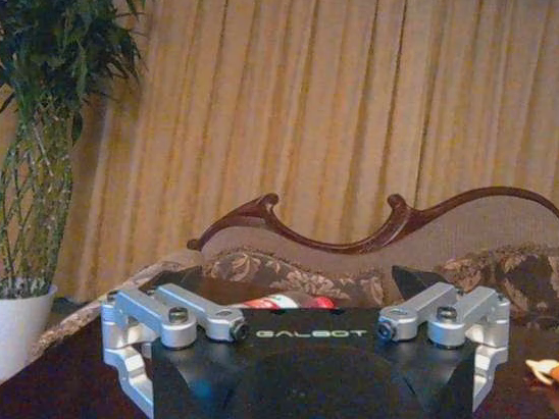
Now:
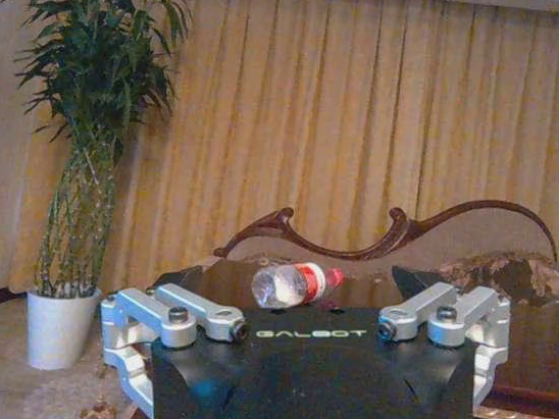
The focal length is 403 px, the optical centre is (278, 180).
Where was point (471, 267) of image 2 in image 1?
[482, 264]
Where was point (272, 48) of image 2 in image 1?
[257, 13]
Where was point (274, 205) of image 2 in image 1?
[258, 191]
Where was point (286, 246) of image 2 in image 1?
[269, 237]
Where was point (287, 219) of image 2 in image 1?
[271, 207]
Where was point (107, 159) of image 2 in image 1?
[61, 136]
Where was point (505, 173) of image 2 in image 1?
[514, 157]
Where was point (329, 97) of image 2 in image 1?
[321, 70]
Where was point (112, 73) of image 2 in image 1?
[64, 34]
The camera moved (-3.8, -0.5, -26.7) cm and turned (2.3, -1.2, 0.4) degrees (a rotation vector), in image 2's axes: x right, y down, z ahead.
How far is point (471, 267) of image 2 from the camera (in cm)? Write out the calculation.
Match in image 1: (482, 264)
Lens distortion: small
With the camera's turn undone = (482, 264) rotated by (-2.3, 1.2, -0.4) degrees = (495, 281)
Parallax in x = 495 - 471 = 24 px
Pixels from centre = 495 - 278 = 217 px
Depth = (focal length * move right - pixels from centre * move ahead) / parallax = (403 * (-3.8) - 217 * (-26.7)) / 24 = (-1531.4 - (-5793.9)) / 24 = 4262.5 / 24 = 177.6 cm
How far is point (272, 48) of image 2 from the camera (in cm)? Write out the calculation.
Match in image 1: (257, 13)
Lens distortion: small
With the camera's turn undone = (257, 13) rotated by (-2.3, 1.2, -0.4) degrees = (265, 32)
Parallax in y = 32 - 48 = -16 px
Pixels from centre = 32 - 180 = -148 px
Depth = (focal length * move down - pixels from centre * move ahead) / parallax = (403 * (-0.5) - (-148) * (-26.7)) / (-16) = (-201.5 - 3951.6) / (-16) = -4153.1 / (-16) = 259.6 cm
